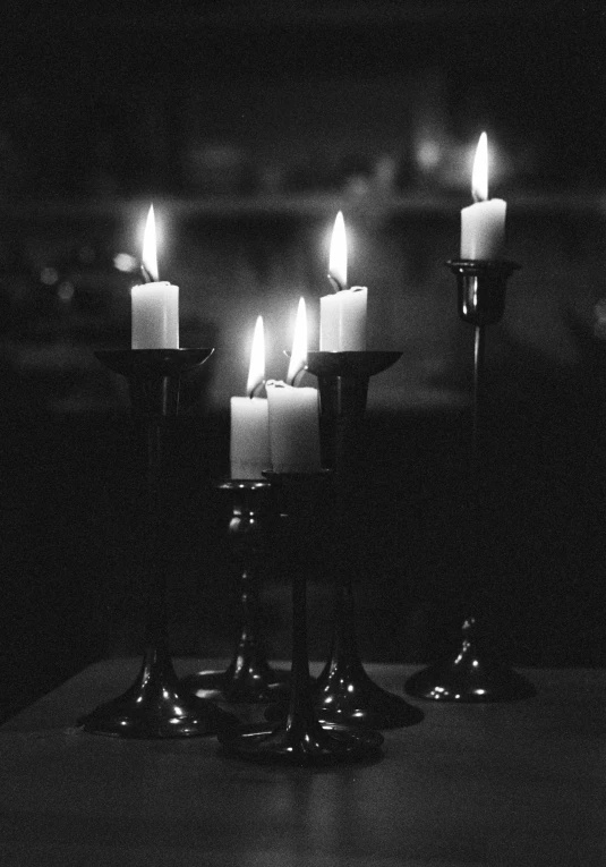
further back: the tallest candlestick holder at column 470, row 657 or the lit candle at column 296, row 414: The tallest candlestick holder
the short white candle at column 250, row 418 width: 1.8 cm
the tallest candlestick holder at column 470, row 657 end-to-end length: 21.9 cm
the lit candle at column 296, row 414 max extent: 7.1 cm
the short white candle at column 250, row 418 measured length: 7.8 cm
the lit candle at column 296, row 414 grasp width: 2.0 cm
